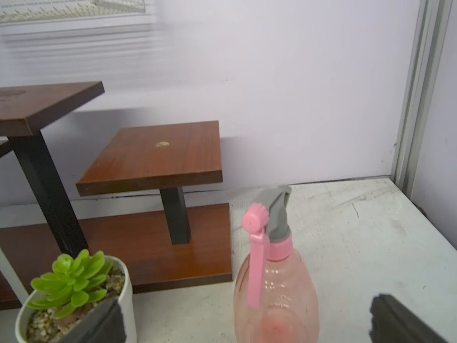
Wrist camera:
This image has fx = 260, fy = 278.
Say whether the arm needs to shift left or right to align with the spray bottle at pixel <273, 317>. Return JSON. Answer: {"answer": "right"}
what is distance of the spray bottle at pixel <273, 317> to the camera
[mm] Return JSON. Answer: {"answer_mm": 225}
